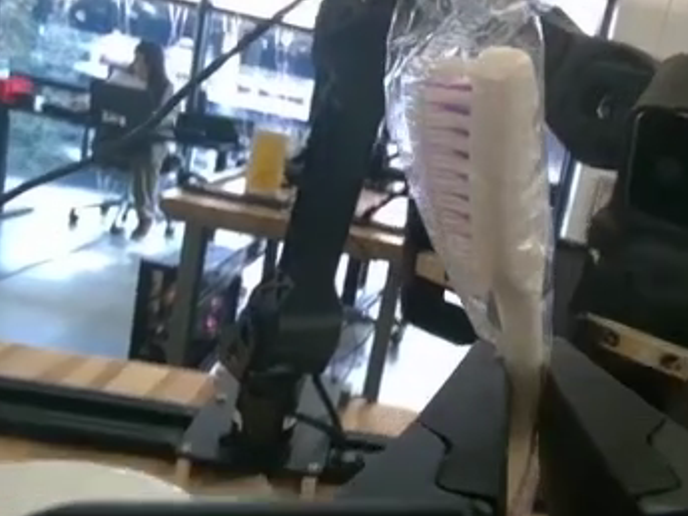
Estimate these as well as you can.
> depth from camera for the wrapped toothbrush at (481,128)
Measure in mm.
85 millimeters
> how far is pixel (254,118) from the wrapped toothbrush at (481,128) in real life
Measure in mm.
4061 millimeters
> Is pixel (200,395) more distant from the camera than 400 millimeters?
Yes
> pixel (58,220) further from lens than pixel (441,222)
Yes
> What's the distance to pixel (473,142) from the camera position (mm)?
87 millimeters
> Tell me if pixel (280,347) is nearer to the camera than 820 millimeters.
Yes
